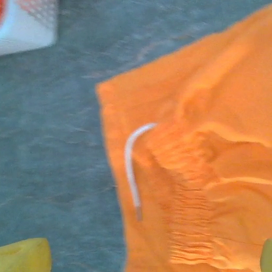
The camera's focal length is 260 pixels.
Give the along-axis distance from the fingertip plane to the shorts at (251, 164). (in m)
That'd be 0.145 m.
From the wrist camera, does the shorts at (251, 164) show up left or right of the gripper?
Hmm, right.
